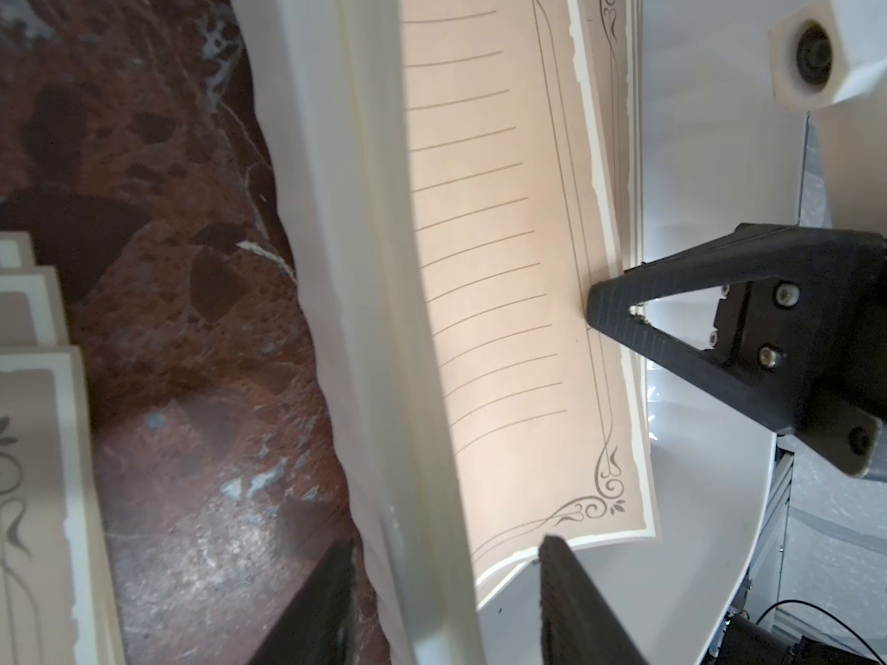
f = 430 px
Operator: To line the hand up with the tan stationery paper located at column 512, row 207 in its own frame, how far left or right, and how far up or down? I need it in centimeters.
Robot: Move 2.7 cm right and 4.6 cm up.
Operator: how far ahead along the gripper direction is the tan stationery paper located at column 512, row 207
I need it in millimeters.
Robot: 117 mm ahead.
